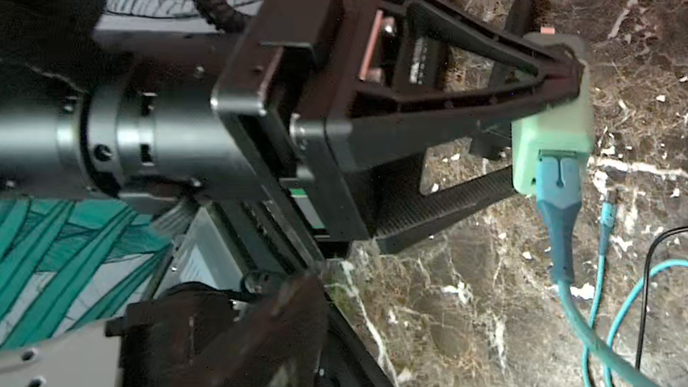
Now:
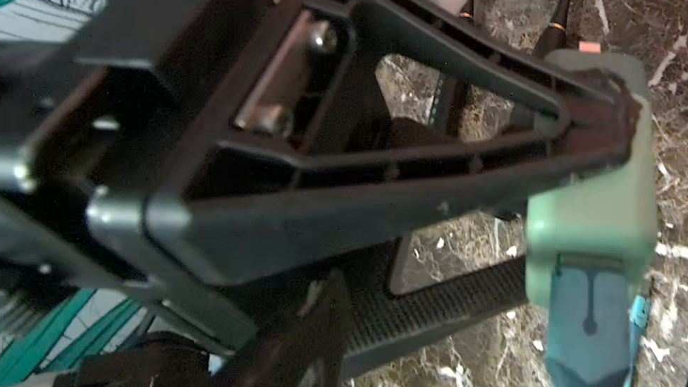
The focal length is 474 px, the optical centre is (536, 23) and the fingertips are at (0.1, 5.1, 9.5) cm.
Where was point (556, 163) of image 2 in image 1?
[539, 97]
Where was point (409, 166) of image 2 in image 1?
[458, 100]
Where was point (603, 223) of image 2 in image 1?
[565, 131]
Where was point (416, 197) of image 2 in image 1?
[464, 116]
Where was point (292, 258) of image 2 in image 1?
[394, 154]
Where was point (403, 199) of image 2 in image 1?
[458, 118]
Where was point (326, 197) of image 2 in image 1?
[417, 117]
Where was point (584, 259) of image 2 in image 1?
[554, 152]
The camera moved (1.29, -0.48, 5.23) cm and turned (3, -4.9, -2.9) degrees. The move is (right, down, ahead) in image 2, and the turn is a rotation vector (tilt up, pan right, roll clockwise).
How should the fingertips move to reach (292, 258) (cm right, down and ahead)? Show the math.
In image 1: (394, 154)
Lens distortion: small
Corrected for the turn = (394, 154) rotated by (-3, 4.9, 2.9) degrees = (428, 172)
Parallax in x = 428 - 292 = 136 px
Pixels from centre = 428 - 536 = -108 px
Depth = (focal length · move right - pixels from centre · move ahead) / parallax = (474 · 1.29 - (-108) · 5.23) / 136 = (611.46 - (-564.84)) / 136 = 1176.3 / 136 = 8.6 cm
Right of the camera ≈ -4.5 cm
Down from the camera ≈ 4.0 cm
From the fingertips = (right, down, depth) - fingertips = (-4.5, 4.0, 8.6) - (0.1, 5.1, 9.5) = (-4.6, -1.1, -0.9) cm
Between the fingers? maybe
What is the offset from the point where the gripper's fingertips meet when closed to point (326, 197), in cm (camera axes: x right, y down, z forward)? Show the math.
In image 1: (417, 117)
Lens distortion: small
Corrected for the turn = (417, 117) rotated by (-3, 4.9, 2.9) degrees = (453, 136)
Parallax in x = 453 - 326 = 127 px
Pixels from centre = 453 - 536 = -83 px
Depth = (focal length · move right - pixels from centre · move ahead) / parallax = (474 · 1.29 - (-83) · 5.23) / 127 = (611.46 - (-434.09)) / 127 = 1045.55 / 127 = 8.2 cm
Right of the camera ≈ -3.6 cm
Down from the camera ≈ 2.8 cm
From the fingertips = (right, down, depth) - fingertips = (-3.6, 2.8, 8.2) - (0.1, 5.1, 9.5) = (-3.7, -2.3, -1.3) cm
Between the fingers? no
